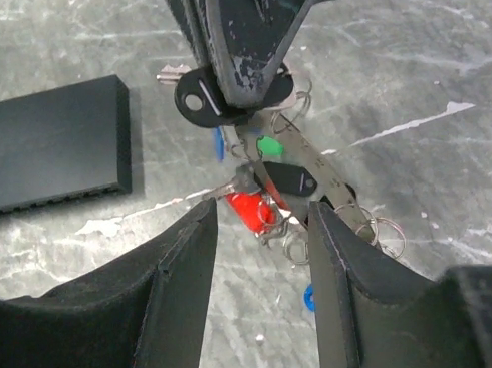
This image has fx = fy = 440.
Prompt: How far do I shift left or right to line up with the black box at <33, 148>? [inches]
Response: left: 7.7 inches

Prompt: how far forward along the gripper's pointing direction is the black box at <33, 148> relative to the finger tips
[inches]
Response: 5.9 inches

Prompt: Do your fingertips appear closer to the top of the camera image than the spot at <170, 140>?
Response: no

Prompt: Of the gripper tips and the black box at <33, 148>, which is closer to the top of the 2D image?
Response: the black box at <33, 148>

